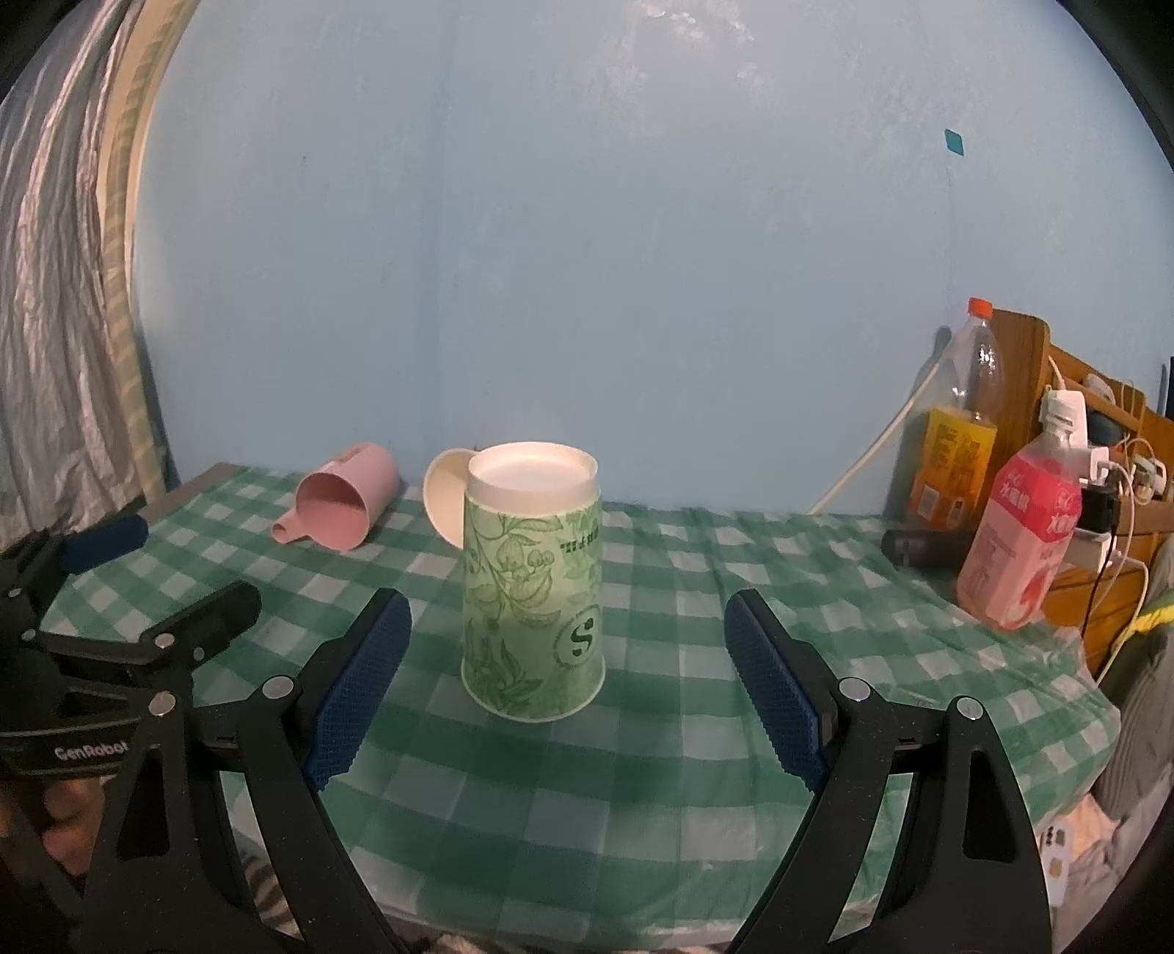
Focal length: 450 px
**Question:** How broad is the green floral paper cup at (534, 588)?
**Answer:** I'd estimate 6.4 centimetres.

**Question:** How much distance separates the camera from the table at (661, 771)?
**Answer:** Depth: 18.6 centimetres.

